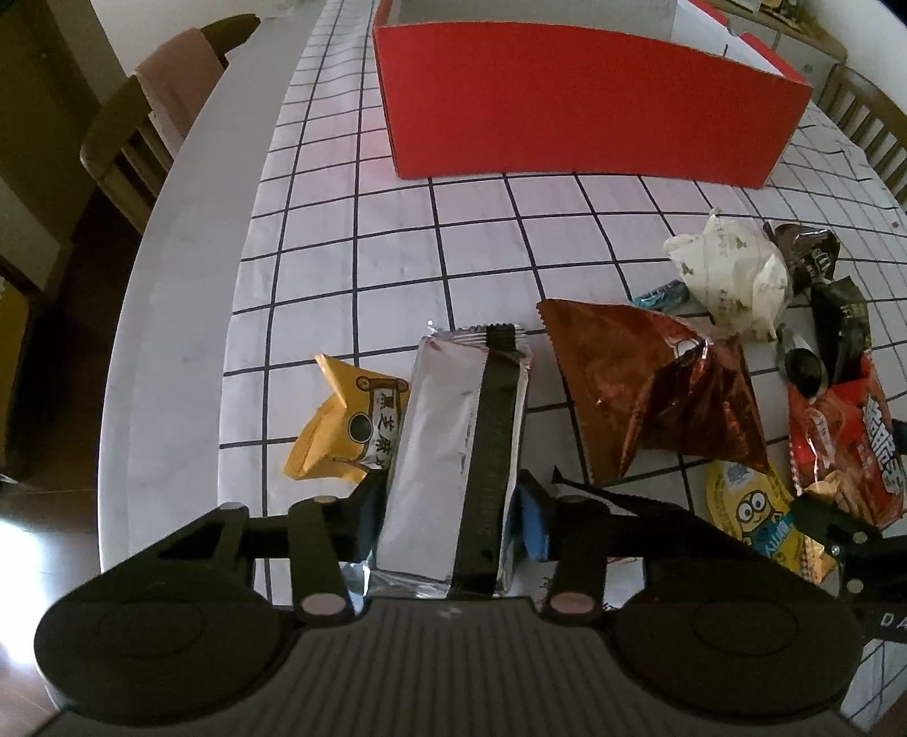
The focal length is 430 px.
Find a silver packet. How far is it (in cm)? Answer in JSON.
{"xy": [445, 541], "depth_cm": 12.6}
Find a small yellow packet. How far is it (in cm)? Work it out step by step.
Location: (351, 436)
Endpoints: (334, 476), (364, 369)
Span in the image = √((364 − 334)² + (476 − 369)²) = 111 px
True span ≈ 4.4 cm
Distance = focal length × true span / span in the image = 430 × 4.4 / 111 = 17.0 cm
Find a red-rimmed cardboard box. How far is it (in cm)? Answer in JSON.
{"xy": [486, 85], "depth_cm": 18.2}
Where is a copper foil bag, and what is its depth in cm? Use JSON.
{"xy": [650, 382], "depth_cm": 13.1}
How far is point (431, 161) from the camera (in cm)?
23.3
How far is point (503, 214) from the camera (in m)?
0.232
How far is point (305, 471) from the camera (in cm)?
15.3
